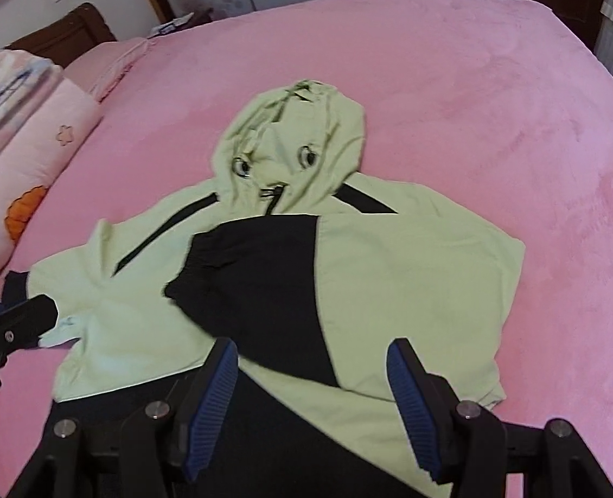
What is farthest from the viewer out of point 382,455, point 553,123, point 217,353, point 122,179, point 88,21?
point 88,21

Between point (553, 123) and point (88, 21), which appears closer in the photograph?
point (553, 123)

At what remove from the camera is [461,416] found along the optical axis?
6.8 cm

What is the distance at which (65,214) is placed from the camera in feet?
2.050

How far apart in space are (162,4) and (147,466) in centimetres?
255.5

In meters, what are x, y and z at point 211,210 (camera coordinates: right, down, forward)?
(-0.139, -0.057, 0.473)

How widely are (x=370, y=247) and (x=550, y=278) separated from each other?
0.217m

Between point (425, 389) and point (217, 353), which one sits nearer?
point (425, 389)

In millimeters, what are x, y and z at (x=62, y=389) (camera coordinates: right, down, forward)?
(-358, 202, 355)

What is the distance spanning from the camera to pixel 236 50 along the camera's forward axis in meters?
0.883

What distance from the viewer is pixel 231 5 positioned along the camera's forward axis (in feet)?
5.471

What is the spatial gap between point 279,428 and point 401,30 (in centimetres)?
92.1

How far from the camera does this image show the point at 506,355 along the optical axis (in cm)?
27.6

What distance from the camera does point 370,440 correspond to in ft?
0.858

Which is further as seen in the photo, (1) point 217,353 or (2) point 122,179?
(2) point 122,179

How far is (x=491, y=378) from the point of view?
0.254 m

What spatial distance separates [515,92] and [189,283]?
2.103 ft

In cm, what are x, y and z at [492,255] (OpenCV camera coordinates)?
(20.4, 0.6, 32.5)

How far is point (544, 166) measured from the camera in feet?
1.246

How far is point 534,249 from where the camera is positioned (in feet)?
1.062

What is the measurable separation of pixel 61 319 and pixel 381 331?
0.493 metres

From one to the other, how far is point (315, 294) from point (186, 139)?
0.466 m

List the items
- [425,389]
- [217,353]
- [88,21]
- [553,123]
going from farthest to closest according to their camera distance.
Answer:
[88,21], [553,123], [217,353], [425,389]
